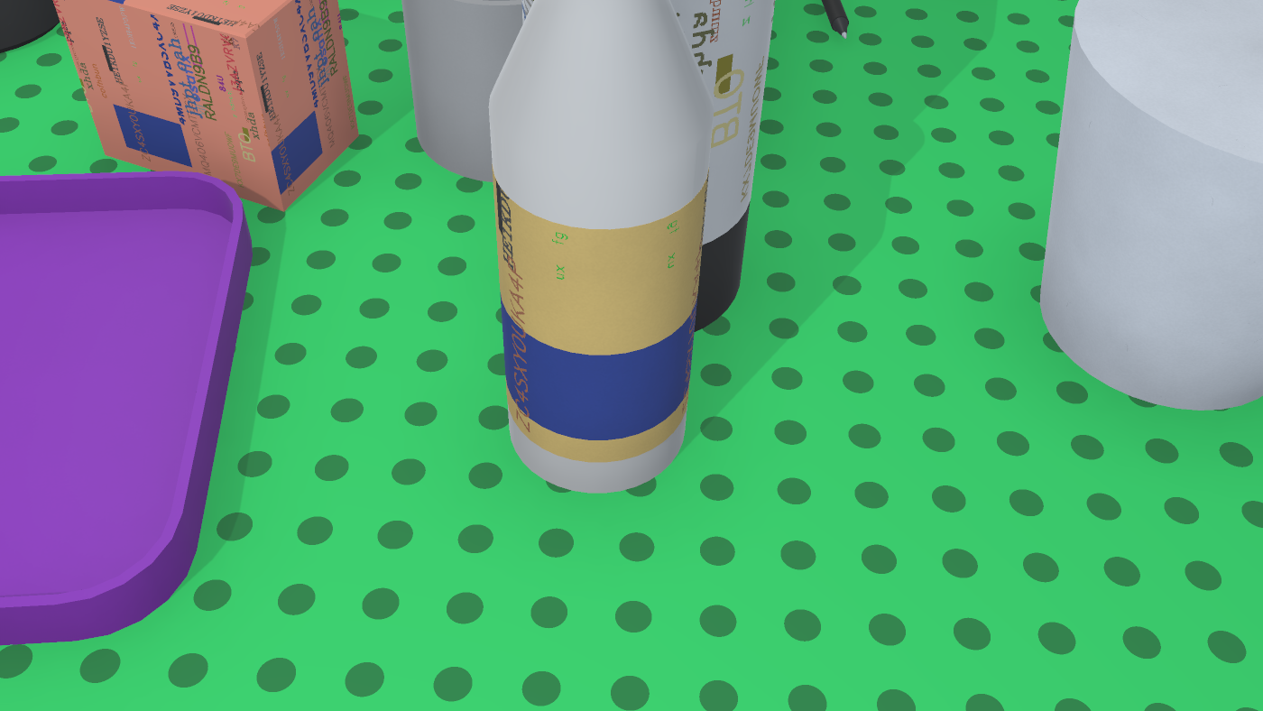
Operator: How far would I have to move to get from the point at (1066, 591) to the point at (694, 146) in a straight line?
[A] 8 cm [B] 17 cm
Robot: B
Operator: Who's farther from the camera here, the point at (430, 31) or the point at (571, 457)?
[A] the point at (430, 31) [B] the point at (571, 457)
Robot: A
Operator: What's the straight distance from the point at (275, 19) over to the point at (571, 457)?
[A] 19 cm [B] 44 cm [C] 29 cm [D] 68 cm
Robot: A
Operator: Estimate, in the real 3D scene, the distance from the point at (223, 532) to the point at (430, 31).
[A] 19 cm [B] 7 cm [C] 4 cm [D] 12 cm
Robot: A
Operator: In this picture, how far from the camera is the point at (59, 98)?
[A] 27 cm [B] 52 cm
Robot: B
Operator: What distance separates the point at (694, 146) from the camera?
[A] 30 cm [B] 67 cm [C] 146 cm
Robot: A
Operator: Is it the case that the point at (275, 19) lies farther from the camera than the point at (223, 532)?
[A] Yes [B] No
Robot: A
Operator: Give me the depth of the point at (1066, 591).
[A] 36 cm [B] 19 cm [C] 10 cm
Robot: A
